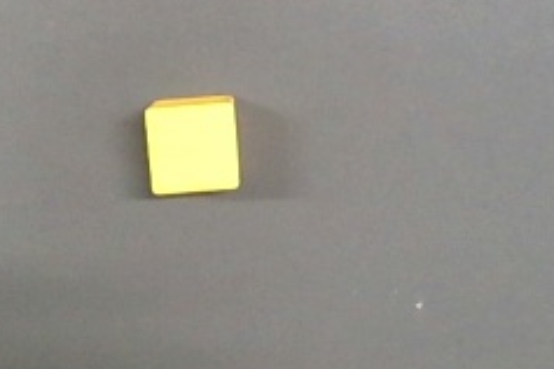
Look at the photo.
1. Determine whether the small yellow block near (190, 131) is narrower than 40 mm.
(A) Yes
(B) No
B
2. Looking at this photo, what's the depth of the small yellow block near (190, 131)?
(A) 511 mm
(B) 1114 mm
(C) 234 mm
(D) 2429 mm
A
